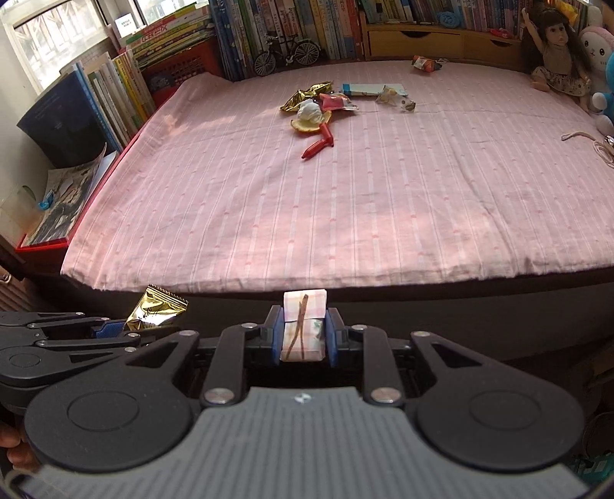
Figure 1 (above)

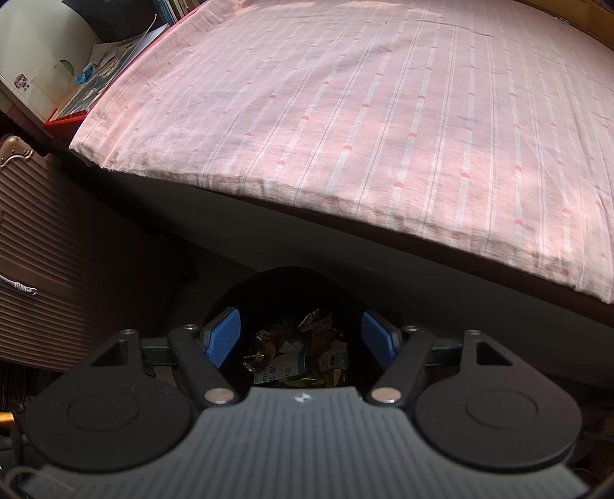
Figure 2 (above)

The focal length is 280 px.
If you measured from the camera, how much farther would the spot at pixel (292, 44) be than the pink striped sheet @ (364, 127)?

Around 7.7 centimeters deeper.

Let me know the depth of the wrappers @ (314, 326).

54.9 centimeters or so.

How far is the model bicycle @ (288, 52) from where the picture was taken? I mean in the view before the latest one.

It's about 62.0 centimeters away.

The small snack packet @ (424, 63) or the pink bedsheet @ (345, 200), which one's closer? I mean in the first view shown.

The pink bedsheet, it seems.

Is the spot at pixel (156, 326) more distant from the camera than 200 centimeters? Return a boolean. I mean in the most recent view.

False

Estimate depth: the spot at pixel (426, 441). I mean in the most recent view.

Looks like 4.2 centimeters.

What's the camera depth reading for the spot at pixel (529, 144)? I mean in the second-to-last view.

The depth is 33.3 centimeters.

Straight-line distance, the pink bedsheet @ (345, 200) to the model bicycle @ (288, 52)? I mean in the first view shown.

roughly 53.9 centimeters

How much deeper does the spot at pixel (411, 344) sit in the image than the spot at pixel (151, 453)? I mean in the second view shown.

Around 4.5 centimeters, I think.

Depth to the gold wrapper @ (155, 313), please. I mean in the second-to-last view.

I'd say 20.5 centimeters.

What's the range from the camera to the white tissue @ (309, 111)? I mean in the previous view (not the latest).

41.9 centimeters.

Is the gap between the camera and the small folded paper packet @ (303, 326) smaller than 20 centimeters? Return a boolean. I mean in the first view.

True

